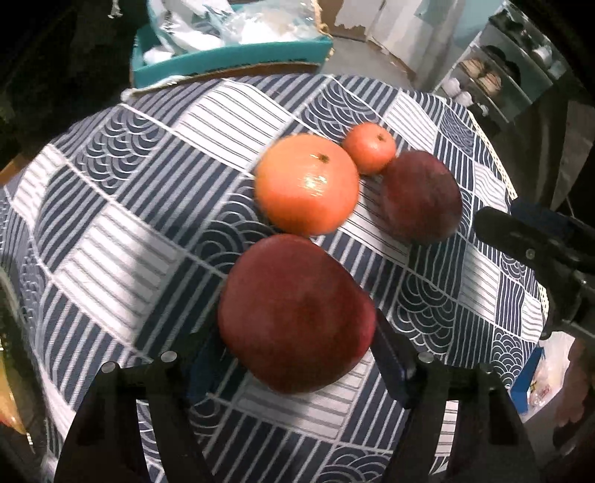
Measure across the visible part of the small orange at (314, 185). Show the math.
True size: about 6.2 cm
Endpoints: (255, 185), (358, 185)
Size in pixels = 358 - 255 = 103 px
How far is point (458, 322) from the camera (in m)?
0.169
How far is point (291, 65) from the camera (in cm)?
31.2
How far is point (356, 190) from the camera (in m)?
0.132
